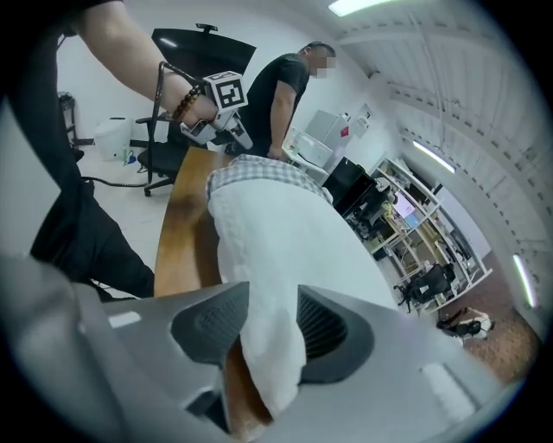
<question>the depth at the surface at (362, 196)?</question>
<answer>1549 millimeters</answer>
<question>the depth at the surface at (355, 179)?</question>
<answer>1302 millimeters</answer>
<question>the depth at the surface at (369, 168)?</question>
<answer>2942 millimeters</answer>
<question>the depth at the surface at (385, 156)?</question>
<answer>2790 millimeters</answer>
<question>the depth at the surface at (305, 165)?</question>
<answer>1318 millimeters</answer>
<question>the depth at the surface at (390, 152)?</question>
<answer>2745 millimeters</answer>
